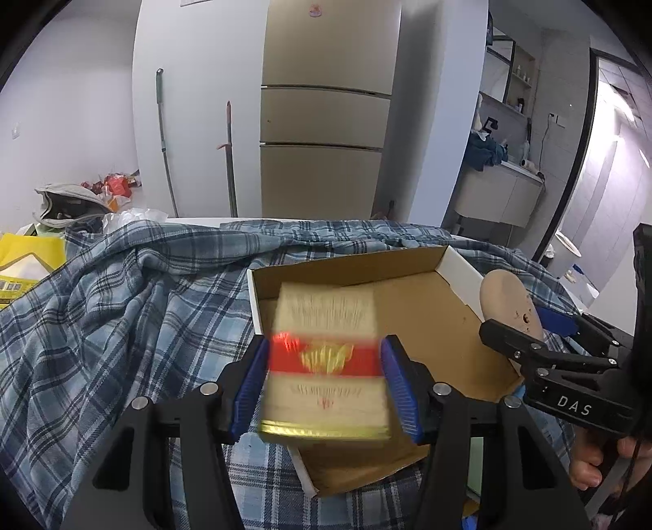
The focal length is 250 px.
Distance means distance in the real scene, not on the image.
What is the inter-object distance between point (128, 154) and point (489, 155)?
3.478 meters

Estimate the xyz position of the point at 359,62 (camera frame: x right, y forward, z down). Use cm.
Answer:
(13.1, 70.3, -82.2)

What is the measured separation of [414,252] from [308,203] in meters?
0.899

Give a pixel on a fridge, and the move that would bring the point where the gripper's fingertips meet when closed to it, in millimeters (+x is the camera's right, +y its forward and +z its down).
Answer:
[326,122], offset (2, 738, -642)

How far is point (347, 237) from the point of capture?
0.333m

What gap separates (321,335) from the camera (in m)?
0.113

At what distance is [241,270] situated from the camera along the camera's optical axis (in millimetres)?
277

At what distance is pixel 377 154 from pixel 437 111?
0.393 metres

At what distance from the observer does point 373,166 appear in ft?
3.334

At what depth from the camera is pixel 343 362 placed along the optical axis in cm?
10.5

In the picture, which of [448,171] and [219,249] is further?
[448,171]

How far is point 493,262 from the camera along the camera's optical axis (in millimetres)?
305

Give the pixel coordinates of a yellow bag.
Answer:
(24, 261)

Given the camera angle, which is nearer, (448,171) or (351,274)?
(351,274)

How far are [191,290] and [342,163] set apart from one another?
92.4 cm

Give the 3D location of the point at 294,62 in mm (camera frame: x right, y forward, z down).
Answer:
(-117, 682, -797)

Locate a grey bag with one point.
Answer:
(65, 204)

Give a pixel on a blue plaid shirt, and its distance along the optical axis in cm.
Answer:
(122, 294), 18.7 cm

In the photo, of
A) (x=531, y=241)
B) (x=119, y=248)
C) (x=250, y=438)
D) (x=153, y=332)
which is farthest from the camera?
(x=531, y=241)

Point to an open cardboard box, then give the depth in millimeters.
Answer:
(411,301), 260 millimeters

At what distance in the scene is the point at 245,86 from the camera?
1.059m

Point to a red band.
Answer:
(326,359)

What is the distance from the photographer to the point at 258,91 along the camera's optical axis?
3.595 ft
